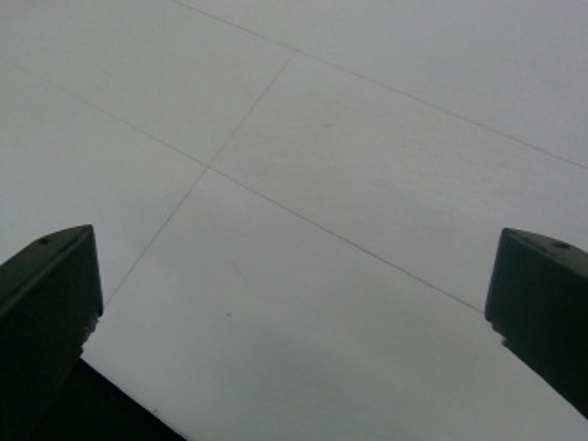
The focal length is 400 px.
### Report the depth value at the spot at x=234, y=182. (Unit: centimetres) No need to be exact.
Looks like 21 cm.

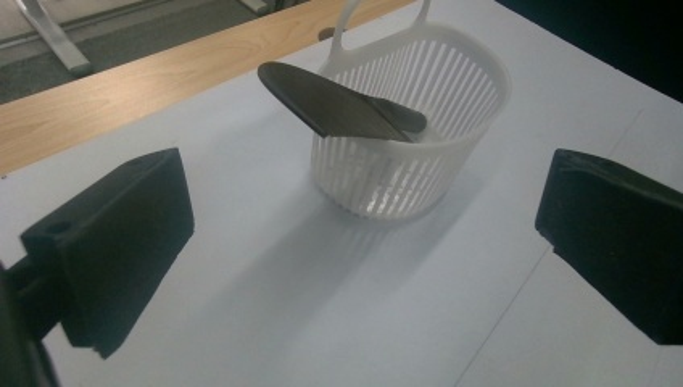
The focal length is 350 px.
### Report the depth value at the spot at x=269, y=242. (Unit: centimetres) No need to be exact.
Looks like 24 cm.

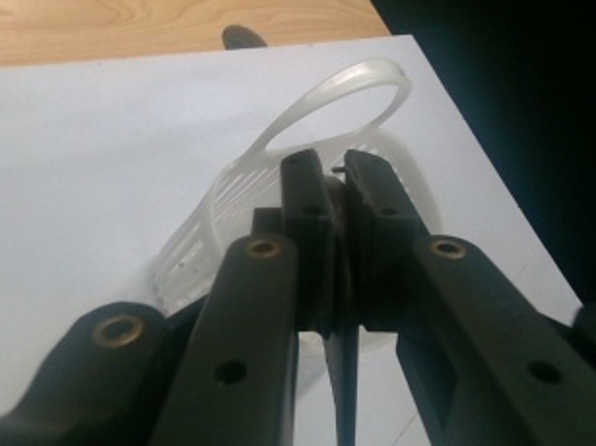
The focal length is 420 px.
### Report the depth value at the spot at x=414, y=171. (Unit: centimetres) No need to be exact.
Looks like 24 cm.

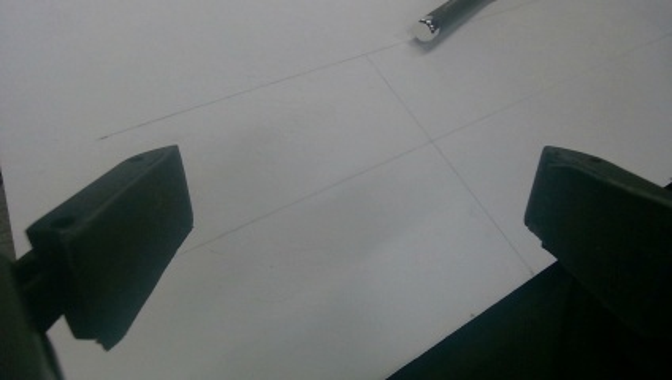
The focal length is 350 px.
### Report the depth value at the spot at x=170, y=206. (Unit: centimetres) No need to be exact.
Looks like 8 cm.

